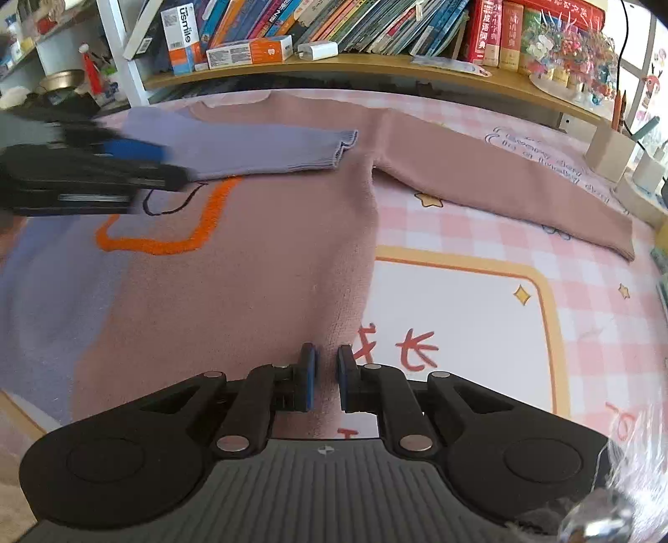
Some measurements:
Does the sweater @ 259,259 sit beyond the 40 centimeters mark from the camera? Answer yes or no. No
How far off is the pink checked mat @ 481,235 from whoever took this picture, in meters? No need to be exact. 0.22 meters
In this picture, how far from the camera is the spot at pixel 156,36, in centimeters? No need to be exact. 40 centimeters
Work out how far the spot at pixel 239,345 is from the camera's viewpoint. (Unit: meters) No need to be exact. 0.17 meters
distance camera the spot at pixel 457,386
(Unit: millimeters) 80 millimeters
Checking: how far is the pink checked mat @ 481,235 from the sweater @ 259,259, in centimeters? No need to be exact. 17 centimeters
